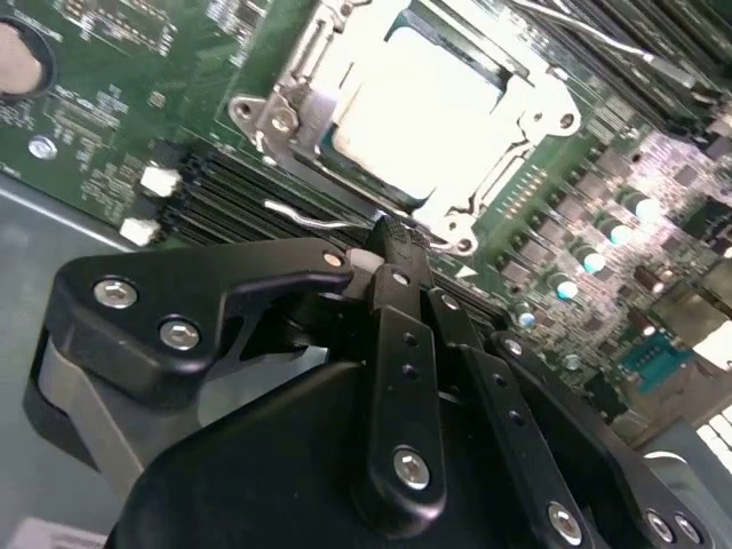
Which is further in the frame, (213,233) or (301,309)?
(213,233)

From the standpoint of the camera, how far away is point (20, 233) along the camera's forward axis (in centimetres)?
14.3

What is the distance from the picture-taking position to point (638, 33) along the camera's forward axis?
0.140 metres

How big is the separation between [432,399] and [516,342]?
50mm

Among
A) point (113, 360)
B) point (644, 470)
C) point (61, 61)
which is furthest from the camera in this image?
point (61, 61)

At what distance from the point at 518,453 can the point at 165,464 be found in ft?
0.174

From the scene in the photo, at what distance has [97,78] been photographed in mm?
142

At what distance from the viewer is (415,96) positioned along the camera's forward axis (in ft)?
0.463

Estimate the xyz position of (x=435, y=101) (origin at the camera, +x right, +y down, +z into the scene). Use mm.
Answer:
(22, -54, 142)

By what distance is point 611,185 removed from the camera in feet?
0.546

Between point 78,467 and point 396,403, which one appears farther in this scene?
point 78,467

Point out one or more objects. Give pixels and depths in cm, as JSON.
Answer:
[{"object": "cpu cover", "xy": [458, 205], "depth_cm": 16.5}]

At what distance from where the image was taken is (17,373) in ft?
0.358

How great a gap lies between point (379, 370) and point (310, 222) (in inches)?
3.87

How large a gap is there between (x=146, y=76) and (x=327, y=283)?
9.6 cm

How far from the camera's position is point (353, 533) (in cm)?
5.7

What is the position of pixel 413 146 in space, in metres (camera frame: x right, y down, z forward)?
(0.016, -0.041, 0.149)

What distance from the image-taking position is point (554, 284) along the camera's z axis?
0.184 metres
